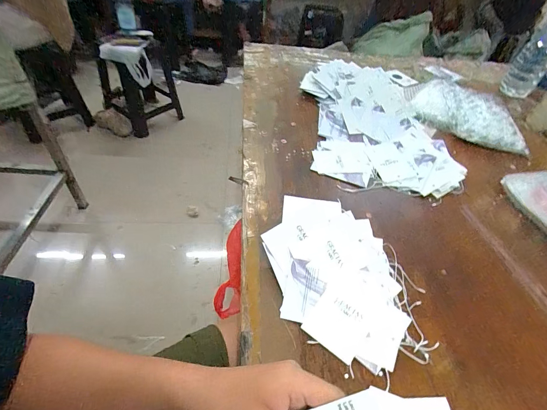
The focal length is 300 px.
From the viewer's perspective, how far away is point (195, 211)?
4.437ft

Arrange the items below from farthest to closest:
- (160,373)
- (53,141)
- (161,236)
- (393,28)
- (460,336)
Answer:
(393,28) → (161,236) → (53,141) → (460,336) → (160,373)

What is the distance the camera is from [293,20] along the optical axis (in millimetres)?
2508

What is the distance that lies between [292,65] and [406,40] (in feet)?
5.507

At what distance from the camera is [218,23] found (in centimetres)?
188.8

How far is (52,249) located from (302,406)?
1.344 metres

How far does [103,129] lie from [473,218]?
5.958 ft

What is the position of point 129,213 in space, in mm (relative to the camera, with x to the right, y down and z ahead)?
(-767, 45, 1595)

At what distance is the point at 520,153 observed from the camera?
0.620 metres

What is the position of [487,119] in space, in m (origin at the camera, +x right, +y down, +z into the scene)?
(0.446, -0.178, 0.628)

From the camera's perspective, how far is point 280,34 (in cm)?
246.4

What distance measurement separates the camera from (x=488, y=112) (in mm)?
640

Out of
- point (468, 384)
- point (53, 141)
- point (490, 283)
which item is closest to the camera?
point (468, 384)

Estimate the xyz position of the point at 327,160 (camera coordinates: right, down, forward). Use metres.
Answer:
(0.099, -0.082, 0.548)

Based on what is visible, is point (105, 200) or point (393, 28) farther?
point (393, 28)

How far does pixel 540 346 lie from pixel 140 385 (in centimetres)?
43.5

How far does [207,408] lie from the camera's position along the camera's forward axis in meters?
0.234

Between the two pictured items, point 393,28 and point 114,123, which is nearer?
point 114,123

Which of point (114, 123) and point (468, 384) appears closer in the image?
point (468, 384)

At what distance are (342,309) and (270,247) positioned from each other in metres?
0.111

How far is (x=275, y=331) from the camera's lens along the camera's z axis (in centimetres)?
32.9

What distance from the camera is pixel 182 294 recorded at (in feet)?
3.715

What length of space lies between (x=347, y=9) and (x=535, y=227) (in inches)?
98.60
